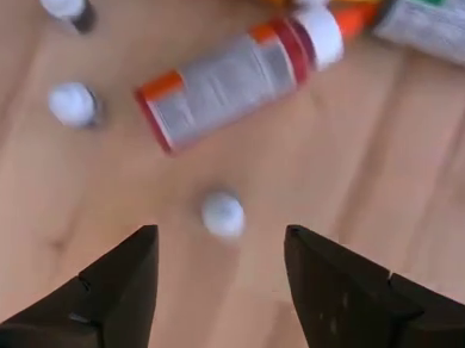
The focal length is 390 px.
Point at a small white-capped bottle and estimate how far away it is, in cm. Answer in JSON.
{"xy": [222, 215], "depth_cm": 20.1}
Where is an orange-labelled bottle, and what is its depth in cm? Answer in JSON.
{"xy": [225, 78], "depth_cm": 16.5}
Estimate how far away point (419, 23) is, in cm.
17.2
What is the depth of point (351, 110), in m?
0.203
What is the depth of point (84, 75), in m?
0.196
